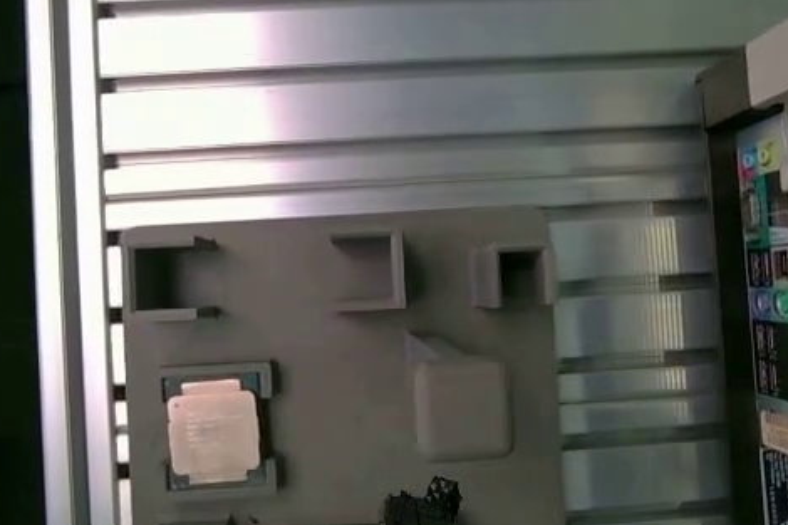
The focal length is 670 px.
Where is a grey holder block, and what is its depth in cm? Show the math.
Position in the image: (508, 272)
Opposite edges: (471, 275), (552, 275)
Apparent span = 552 - 471 = 81 px
True span ≈ 4.0 cm
Distance = focal length × true span / apparent span = 670 × 4.0 / 81 = 33.1 cm
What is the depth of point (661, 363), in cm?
34.9
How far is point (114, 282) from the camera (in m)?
0.344
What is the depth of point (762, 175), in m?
0.315
